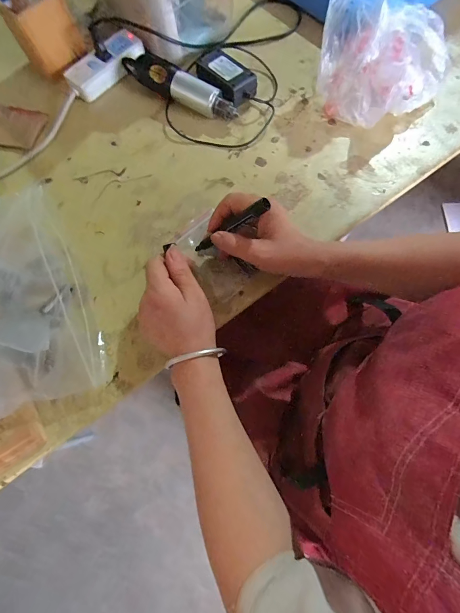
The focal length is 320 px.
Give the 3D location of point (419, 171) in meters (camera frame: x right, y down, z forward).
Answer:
(0.266, -0.190, 0.446)

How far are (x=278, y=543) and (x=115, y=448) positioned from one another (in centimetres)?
89.2

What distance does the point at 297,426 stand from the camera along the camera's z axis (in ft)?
1.62

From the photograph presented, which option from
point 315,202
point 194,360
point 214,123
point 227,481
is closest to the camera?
point 227,481

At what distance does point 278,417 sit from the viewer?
517 millimetres

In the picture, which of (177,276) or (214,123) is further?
(214,123)

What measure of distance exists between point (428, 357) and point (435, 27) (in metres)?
0.46

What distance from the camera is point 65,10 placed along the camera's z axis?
0.47 meters

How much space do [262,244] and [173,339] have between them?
0.14 m

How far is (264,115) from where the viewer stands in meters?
0.49

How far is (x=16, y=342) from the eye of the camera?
1.164 feet

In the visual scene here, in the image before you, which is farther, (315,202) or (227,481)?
(315,202)

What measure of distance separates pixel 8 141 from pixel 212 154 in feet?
1.03

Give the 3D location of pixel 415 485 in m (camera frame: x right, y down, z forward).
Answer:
(0.116, 0.112, 0.199)

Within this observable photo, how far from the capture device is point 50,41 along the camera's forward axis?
1.596 feet

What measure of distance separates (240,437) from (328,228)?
289 millimetres

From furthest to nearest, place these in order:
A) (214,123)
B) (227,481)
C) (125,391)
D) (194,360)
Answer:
(214,123), (125,391), (194,360), (227,481)

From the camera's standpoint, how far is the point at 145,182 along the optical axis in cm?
45.9

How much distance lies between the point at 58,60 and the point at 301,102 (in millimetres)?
392

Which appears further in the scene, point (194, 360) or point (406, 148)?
point (406, 148)

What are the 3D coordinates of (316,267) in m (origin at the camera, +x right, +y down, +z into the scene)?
(0.098, -0.044, 0.361)

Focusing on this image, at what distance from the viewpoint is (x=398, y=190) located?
437mm

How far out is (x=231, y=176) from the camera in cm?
45.6
